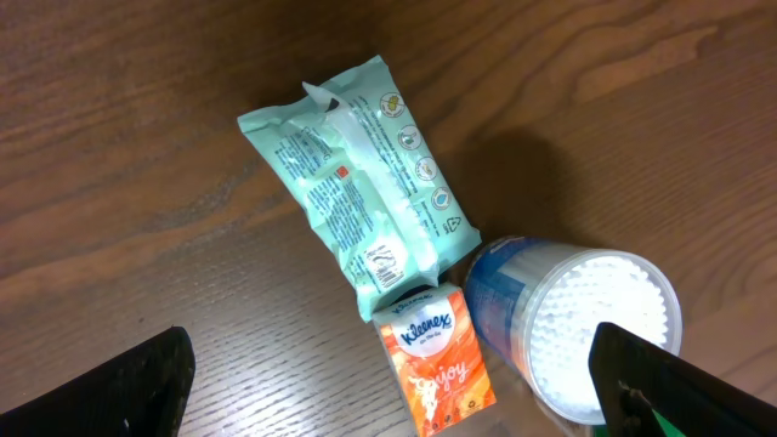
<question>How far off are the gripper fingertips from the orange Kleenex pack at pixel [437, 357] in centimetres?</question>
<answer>13.2 centimetres.</answer>
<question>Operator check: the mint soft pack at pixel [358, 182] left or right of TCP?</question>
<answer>Left.</answer>
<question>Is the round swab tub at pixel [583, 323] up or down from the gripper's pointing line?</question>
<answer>Down.</answer>
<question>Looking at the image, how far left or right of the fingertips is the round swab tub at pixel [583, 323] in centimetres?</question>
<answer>Right by 9.0 centimetres.</answer>
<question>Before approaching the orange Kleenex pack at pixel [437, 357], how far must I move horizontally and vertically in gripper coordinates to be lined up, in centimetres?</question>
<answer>Right by 2.8 centimetres, then down by 8.9 centimetres.</answer>
